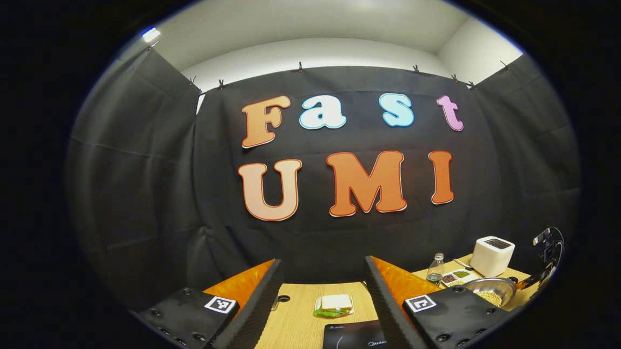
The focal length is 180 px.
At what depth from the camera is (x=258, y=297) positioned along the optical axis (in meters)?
0.077

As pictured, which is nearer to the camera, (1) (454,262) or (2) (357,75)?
(1) (454,262)

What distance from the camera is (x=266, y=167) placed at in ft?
2.588

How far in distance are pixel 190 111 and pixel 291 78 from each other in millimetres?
613

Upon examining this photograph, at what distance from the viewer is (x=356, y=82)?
2.589 ft

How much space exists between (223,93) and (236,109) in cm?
21.5

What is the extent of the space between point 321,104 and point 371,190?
520 millimetres

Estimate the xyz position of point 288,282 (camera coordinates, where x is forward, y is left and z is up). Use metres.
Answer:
(0.732, 0.123, -0.637)

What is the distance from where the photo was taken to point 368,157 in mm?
747

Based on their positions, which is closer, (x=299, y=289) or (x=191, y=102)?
(x=299, y=289)

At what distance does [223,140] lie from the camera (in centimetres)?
84.2

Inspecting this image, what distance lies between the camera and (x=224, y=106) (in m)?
0.868

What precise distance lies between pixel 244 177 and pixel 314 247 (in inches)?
19.66

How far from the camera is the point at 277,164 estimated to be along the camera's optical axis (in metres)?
0.765

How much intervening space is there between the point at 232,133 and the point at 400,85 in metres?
0.979

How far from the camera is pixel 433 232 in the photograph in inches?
27.05

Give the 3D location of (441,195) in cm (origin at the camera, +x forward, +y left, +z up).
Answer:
(70.1, -67.1, -11.7)

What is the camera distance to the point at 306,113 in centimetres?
78.2

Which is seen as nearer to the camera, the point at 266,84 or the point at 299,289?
the point at 299,289

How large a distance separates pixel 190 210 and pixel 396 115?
1152 mm

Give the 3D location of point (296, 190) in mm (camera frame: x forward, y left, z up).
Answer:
(754, 61, -82)
